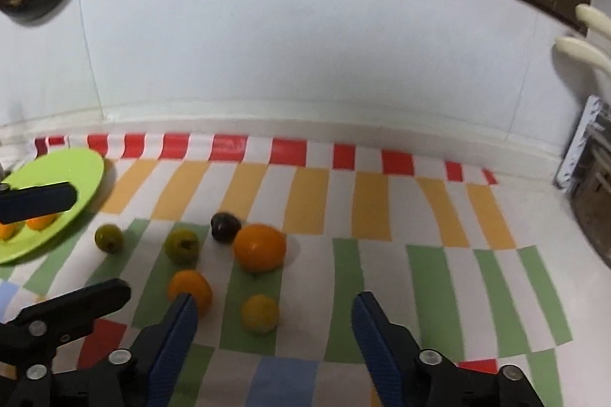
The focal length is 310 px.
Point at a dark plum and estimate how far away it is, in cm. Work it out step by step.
Pixel: (225, 225)
Edges: (214, 240), (232, 213)
Size in pixels = sqrt((232 - 214)**2 + (240 - 213)**2) = 32 px
True size ~ 2.7 cm
Depth = focal length * true size / size in pixels = 310 * 2.7 / 32 = 26.2 cm
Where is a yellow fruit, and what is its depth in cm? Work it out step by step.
Pixel: (259, 312)
Edges: (260, 294), (260, 335)
Size in pixels = 335 - 294 = 41 px
True size ~ 2.7 cm
Depth = focal length * true size / size in pixels = 310 * 2.7 / 41 = 20.4 cm
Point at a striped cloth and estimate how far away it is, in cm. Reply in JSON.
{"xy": [280, 393], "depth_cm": 16.3}
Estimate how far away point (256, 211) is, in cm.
28.9
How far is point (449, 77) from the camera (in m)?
0.292
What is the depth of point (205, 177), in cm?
33.2
